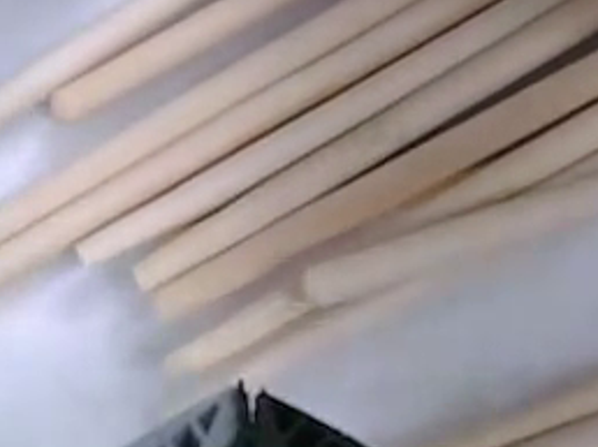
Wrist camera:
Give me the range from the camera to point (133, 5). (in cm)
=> That's 14.9cm.
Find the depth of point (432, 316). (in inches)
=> 5.5in, roughly.
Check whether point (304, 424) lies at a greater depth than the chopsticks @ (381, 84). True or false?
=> False.
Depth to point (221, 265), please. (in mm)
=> It's about 141mm away.
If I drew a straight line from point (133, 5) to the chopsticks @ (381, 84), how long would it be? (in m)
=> 0.037m
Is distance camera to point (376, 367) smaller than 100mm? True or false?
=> False.
